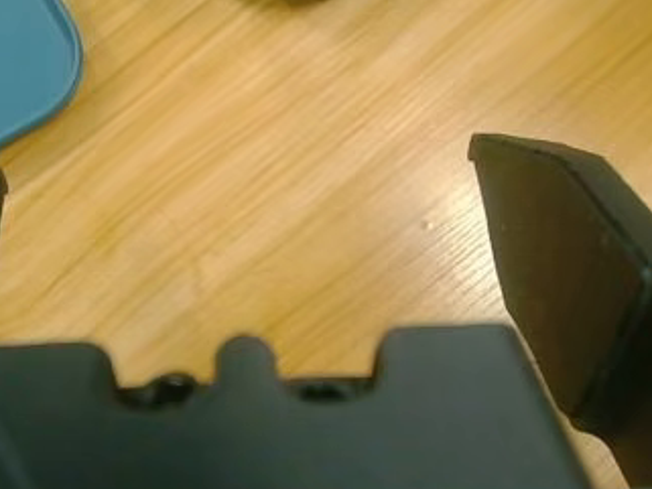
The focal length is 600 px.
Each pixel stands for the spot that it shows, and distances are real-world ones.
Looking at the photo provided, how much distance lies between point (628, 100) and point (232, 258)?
193 mm

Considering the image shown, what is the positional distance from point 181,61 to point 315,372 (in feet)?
0.510

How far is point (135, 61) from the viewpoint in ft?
0.897

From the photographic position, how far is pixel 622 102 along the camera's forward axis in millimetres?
292

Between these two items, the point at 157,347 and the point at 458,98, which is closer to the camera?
the point at 157,347

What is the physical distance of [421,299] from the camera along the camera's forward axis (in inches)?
10.73

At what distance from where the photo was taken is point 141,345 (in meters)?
0.258

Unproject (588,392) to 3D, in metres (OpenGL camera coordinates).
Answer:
(0.036, -0.021, -0.092)

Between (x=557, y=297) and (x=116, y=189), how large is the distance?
0.703 ft

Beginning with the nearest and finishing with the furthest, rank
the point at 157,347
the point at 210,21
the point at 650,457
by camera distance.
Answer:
the point at 650,457 → the point at 157,347 → the point at 210,21

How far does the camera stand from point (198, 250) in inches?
10.46

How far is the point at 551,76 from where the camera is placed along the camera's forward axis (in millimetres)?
290

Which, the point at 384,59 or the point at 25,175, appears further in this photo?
the point at 384,59

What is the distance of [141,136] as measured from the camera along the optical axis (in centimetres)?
26.9

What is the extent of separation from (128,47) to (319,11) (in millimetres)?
93

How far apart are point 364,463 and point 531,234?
0.068 meters

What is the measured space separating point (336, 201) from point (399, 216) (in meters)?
0.029

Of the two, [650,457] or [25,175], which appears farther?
[25,175]

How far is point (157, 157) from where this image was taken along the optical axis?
0.269 meters

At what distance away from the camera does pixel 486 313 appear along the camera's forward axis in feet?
0.900

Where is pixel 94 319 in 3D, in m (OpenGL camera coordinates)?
(-0.102, -0.034, -0.258)

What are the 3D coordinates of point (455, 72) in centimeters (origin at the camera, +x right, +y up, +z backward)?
(5.9, 8.0, -28.7)

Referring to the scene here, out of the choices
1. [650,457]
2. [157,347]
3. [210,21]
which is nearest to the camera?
[650,457]
